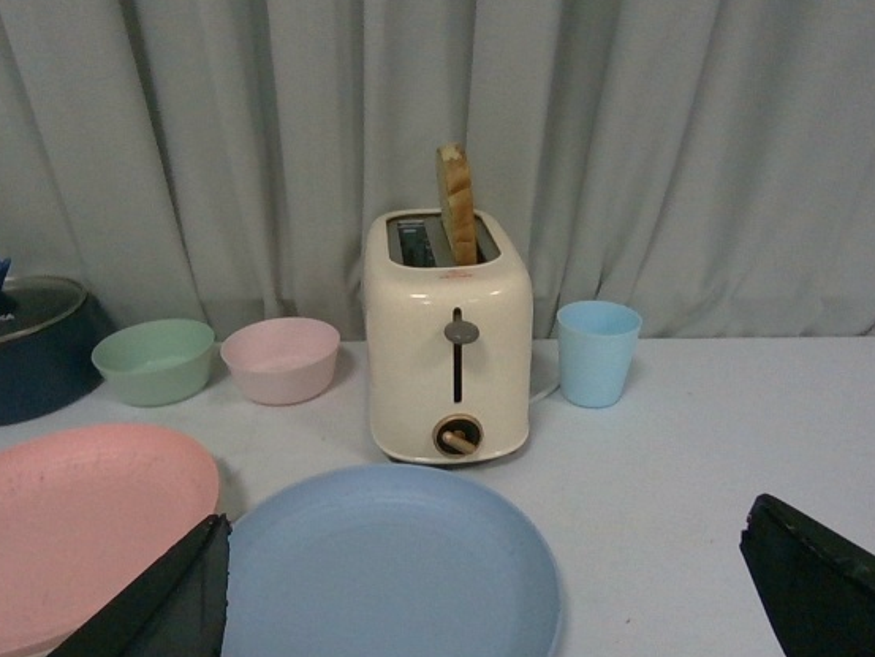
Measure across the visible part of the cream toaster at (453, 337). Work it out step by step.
Real size ≈ 12.5 cm
Opposite edges: (367, 337), (530, 337)
Size in the image = 530 − 367 = 163 px
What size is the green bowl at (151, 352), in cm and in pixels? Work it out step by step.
Real size ≈ 10.4 cm
Opposite edges: (101, 372), (213, 353)
Size in the image = √((213 − 101)² + (372 − 353)²) = 114 px
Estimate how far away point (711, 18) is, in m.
0.51
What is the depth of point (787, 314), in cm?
68.8
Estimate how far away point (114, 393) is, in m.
0.64
